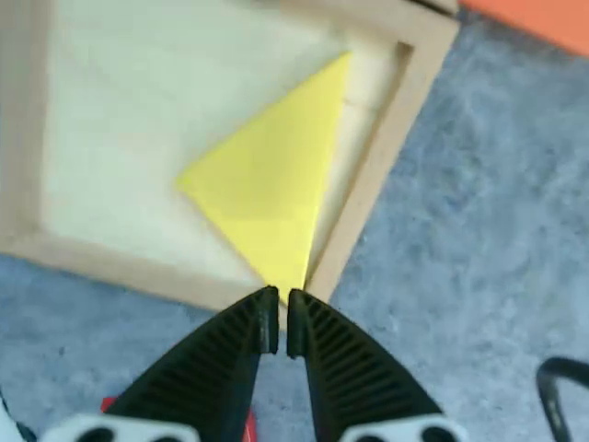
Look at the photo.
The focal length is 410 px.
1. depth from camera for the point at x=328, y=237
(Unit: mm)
About 145 mm.
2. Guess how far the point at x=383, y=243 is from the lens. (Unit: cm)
Approximately 15 cm.
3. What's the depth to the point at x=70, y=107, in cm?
Estimated at 13 cm.
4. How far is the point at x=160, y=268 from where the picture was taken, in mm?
I'd say 155 mm.
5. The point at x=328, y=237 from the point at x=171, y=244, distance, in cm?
Best guess: 6 cm.
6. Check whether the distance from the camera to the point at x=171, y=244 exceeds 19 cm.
nope
